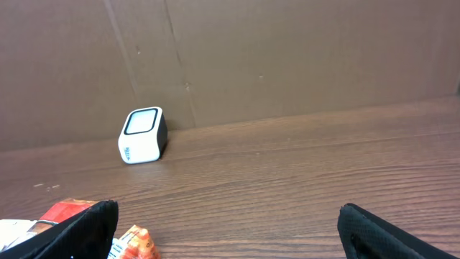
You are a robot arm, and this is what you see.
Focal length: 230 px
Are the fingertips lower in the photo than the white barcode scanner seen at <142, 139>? Yes.
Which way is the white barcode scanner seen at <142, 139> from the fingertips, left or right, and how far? 18.7 centimeters to the left to line up with the white barcode scanner seen at <142, 139>.
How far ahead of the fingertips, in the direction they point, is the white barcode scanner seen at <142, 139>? Close to 37.6 centimeters.
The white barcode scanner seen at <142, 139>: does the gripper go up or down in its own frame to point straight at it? For pointing at the white barcode scanner seen at <142, 139>, the required vertical shift in gripper coordinates is down.
